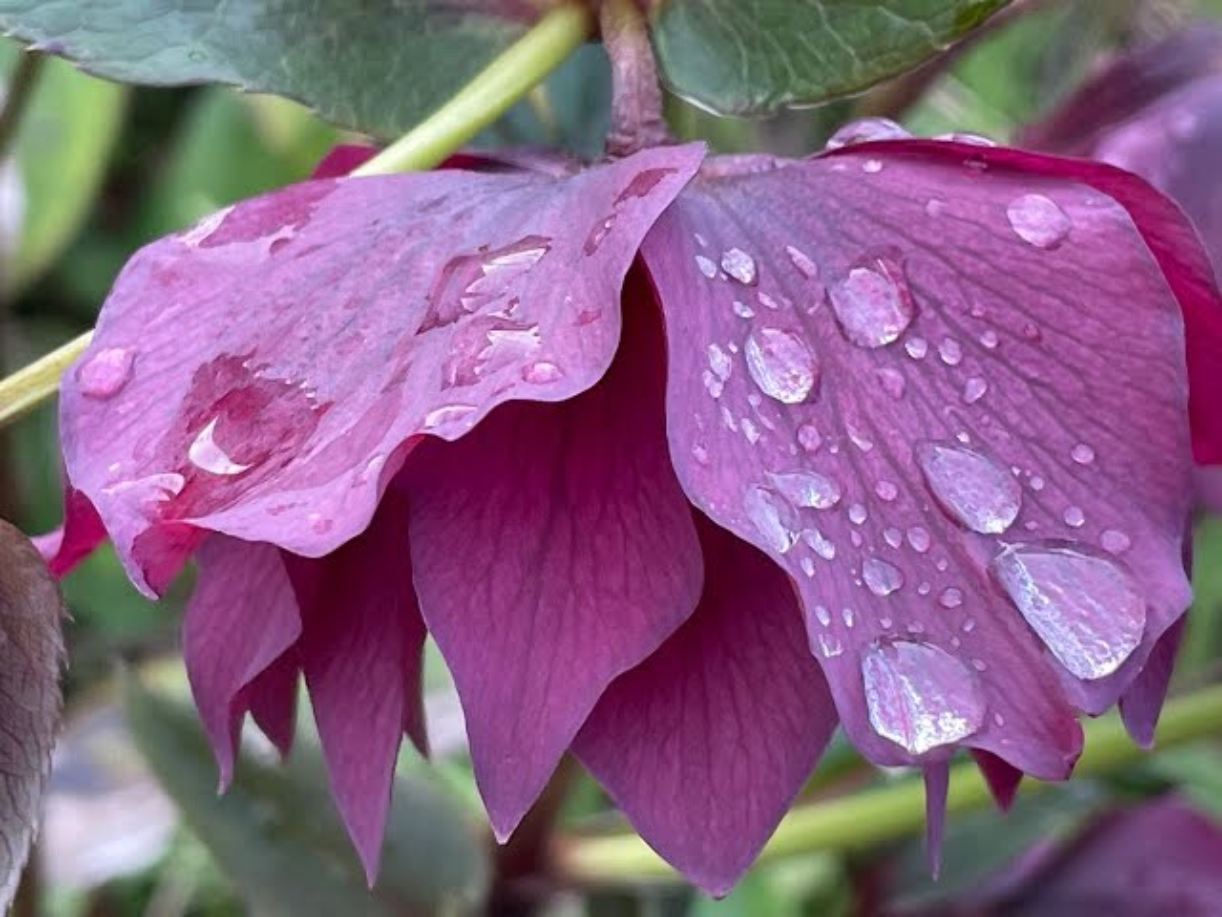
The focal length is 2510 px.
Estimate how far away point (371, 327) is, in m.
0.12
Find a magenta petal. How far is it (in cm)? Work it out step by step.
Position in the image: (342, 346)
Endpoints: (73, 472), (697, 157)
Size in the image = sqrt((697 - 73)**2 + (472 - 157)**2) = 699 px
Physical size ~ 3.4 cm
Depth = focal length * physical size / size in the image = 2510 * 3.4 / 699 = 12.2 cm
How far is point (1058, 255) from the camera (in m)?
0.12
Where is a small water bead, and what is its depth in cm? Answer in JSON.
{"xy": [1075, 604], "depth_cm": 11.7}
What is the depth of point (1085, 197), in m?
0.12
